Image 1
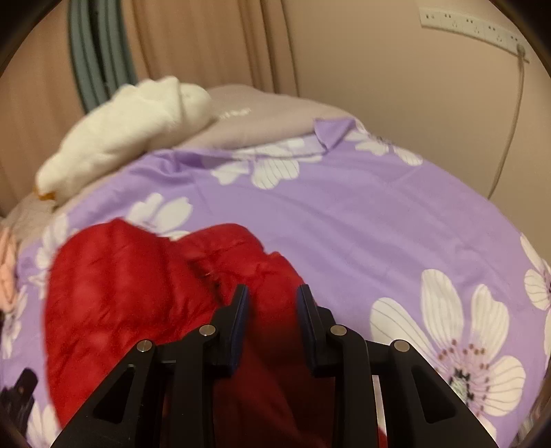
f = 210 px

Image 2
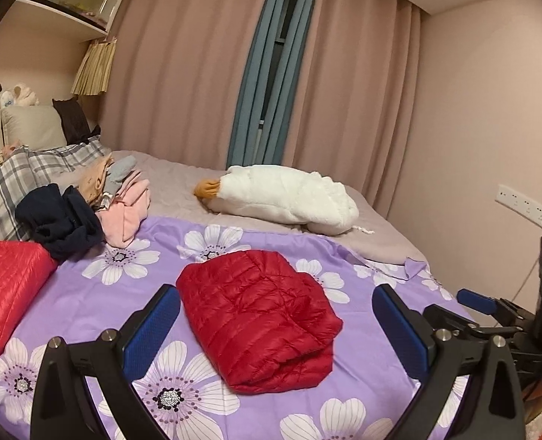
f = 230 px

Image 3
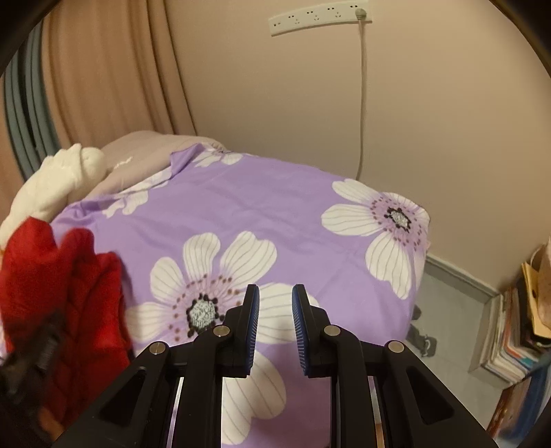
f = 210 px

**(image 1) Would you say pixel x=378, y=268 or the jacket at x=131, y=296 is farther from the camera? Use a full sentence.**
Seen from the camera, of pixel x=378, y=268 and the jacket at x=131, y=296 the further one is pixel x=378, y=268.

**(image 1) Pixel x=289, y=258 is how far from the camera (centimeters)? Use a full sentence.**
The depth of pixel x=289, y=258 is 22.1 cm.

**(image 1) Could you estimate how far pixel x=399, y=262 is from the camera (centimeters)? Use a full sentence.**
Along the camera's viewing axis, pixel x=399, y=262 is 19.2 cm out.

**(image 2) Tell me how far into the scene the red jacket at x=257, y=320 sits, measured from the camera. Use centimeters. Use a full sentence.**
The camera depth at the red jacket at x=257, y=320 is 33.1 cm.

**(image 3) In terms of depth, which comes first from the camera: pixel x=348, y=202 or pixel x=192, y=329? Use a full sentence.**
Between pixel x=348, y=202 and pixel x=192, y=329, the lens is nearest to pixel x=192, y=329.

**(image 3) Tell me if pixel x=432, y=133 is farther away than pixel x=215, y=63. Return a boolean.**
false

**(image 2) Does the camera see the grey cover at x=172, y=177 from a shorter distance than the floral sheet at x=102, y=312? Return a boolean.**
false

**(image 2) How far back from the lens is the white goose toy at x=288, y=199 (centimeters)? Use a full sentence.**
The range from the camera to the white goose toy at x=288, y=199 is 75.7 cm.

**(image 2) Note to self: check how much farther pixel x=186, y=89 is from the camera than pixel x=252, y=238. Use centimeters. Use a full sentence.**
Taking pixel x=252, y=238 as the reference, pixel x=186, y=89 is farther away by 45.7 cm.

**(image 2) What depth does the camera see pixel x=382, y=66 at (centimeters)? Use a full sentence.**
The estimated depth of pixel x=382, y=66 from the camera is 118.9 cm.

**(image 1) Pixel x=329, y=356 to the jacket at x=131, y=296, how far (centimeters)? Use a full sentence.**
From pixel x=329, y=356 to the jacket at x=131, y=296 it is 9.9 cm.

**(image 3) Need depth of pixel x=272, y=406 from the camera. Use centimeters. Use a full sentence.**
Along the camera's viewing axis, pixel x=272, y=406 is 13.4 cm out.

